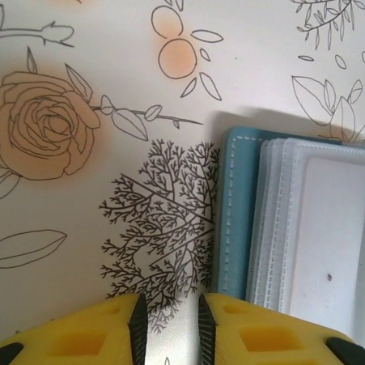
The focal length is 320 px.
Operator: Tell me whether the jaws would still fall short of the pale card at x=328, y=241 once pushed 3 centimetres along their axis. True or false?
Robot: False
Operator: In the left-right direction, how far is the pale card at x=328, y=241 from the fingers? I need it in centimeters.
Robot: Right: 5.2 centimetres
